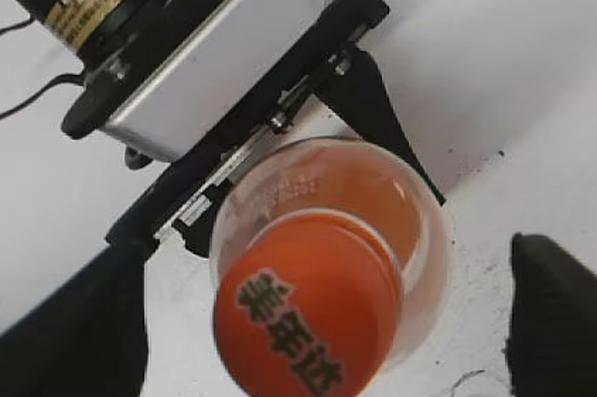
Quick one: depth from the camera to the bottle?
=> ~11.7 centimeters
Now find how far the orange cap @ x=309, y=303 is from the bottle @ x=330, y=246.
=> ~1.0 centimeters
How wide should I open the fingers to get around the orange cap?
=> ~3.4 centimeters
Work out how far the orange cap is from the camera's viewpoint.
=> ~11.4 centimeters
